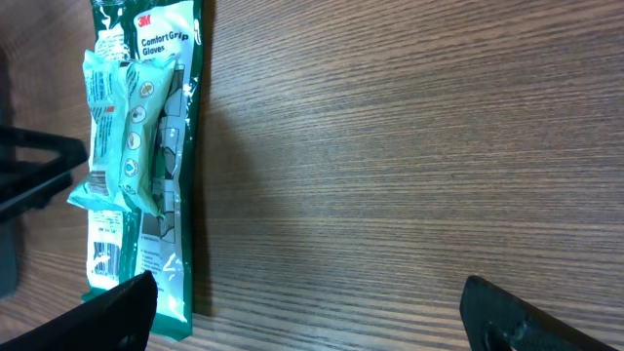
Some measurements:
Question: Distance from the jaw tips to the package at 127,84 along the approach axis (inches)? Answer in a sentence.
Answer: Along the tool axis, the package at 127,84 sits beyond the tool tip by 6.4 inches.

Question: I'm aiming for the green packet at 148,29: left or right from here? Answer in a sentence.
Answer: For alignment with the green packet at 148,29, the direction of travel is left.

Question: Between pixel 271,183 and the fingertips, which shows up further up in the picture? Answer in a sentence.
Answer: Pixel 271,183 is further up in the picture.

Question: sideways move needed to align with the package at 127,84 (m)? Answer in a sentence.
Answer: Seen from the wrist camera, the package at 127,84 is offset from the fingertips by 0.134 metres to the left.

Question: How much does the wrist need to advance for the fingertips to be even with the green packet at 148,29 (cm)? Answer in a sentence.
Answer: The gripper's remaining advance to be level with the green packet at 148,29 is 19.9 centimetres.

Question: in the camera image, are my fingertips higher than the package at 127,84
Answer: No.

